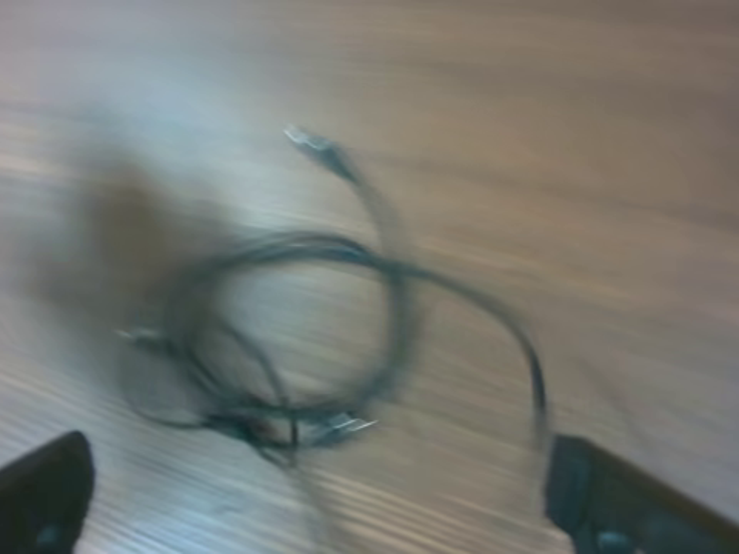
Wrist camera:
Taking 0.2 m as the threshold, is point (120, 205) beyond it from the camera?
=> Yes.
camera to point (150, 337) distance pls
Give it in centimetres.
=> 31 cm.
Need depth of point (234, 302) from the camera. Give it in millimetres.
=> 303 mm.
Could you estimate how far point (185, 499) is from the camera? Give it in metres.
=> 0.29 m.
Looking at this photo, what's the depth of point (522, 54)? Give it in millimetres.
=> 288 mm.
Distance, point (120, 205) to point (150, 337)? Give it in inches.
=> 4 in.
